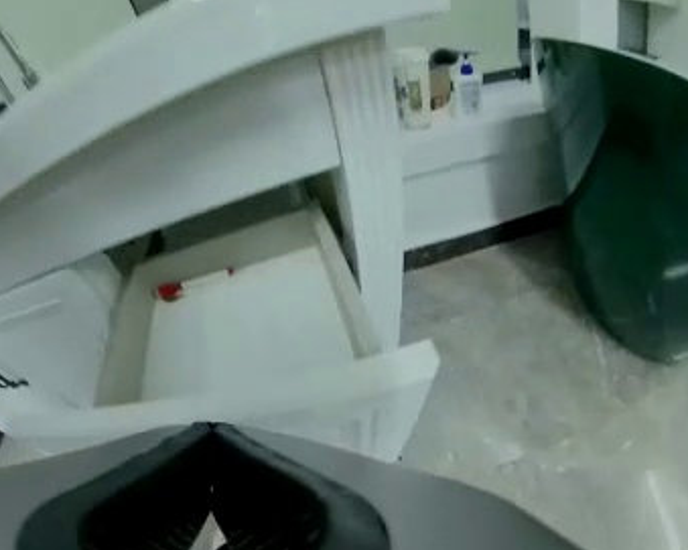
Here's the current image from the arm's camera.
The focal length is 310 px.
camera depth of the point at (222,82) (millimetres):
173
the point at (173,11) depth value (millimetres):
111
the point at (425,220) camera distance (millimetres):
944
the point at (321,76) depth value (millimetres):
195
spatial distance the point at (425,220) to the point at (459,238) (millimetres):
153
camera-nearest of the point at (317,250) and the point at (136,232):
point at (136,232)
the point at (459,238) depth value (millimetres):
1017
